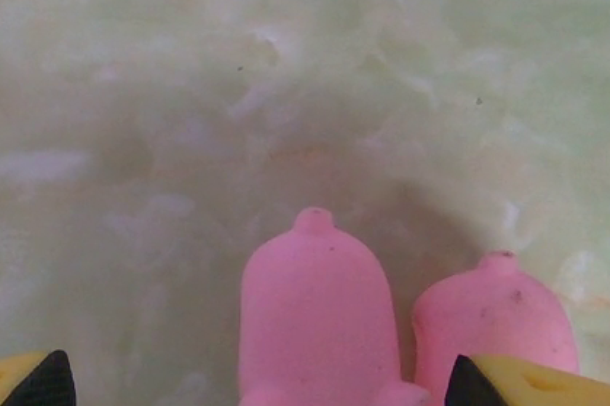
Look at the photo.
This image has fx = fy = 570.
in the image, relative to the small rounded pink plastic pig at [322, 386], is the pink pig toy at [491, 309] left or right?
(a) right (b) left
Answer: (a) right
The pink pig toy doesn't move. Which direction in the frame, up or down, does the small rounded pink plastic pig have to travel to reach it?
(a) down (b) up
Answer: (b) up
